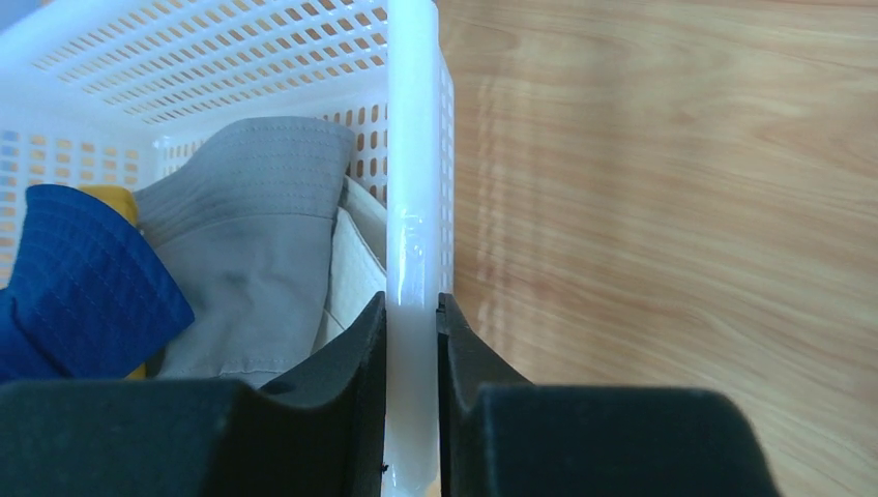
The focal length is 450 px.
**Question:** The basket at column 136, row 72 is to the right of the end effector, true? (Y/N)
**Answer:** N

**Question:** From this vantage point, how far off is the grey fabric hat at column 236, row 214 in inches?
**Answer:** 9.2

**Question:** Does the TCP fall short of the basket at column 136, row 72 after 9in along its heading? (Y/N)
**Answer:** N

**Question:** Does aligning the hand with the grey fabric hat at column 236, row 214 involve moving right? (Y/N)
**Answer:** N

